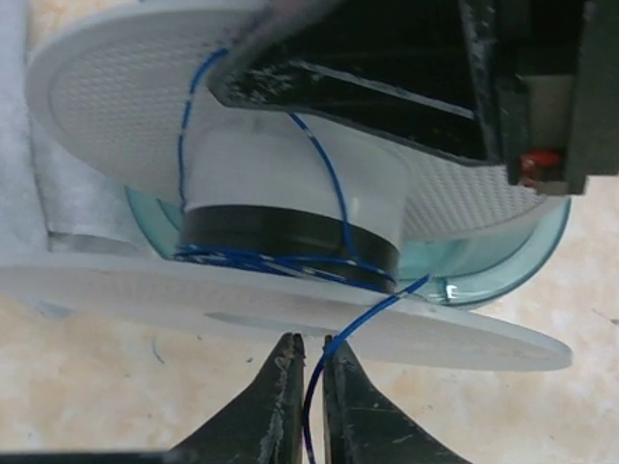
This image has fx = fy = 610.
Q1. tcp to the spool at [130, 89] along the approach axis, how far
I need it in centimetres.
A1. Around 7.7 centimetres.

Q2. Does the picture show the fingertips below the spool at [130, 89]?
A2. Yes.

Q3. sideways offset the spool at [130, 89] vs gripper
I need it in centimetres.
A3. Left: 5.5 centimetres.

